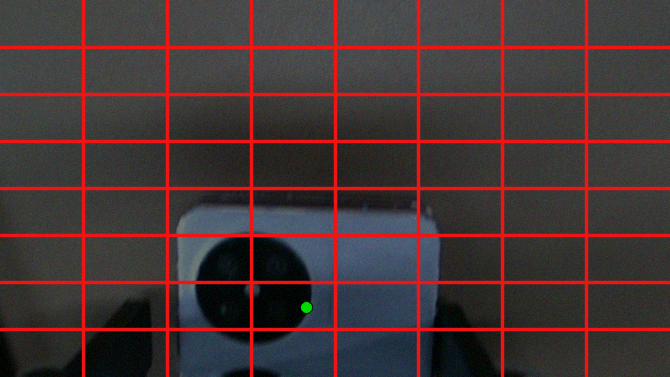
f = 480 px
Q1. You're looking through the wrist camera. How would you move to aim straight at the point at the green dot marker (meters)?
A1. Right by 0.005 m, then up by 0.016 m

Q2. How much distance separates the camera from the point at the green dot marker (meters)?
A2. Roughly 0.134 m

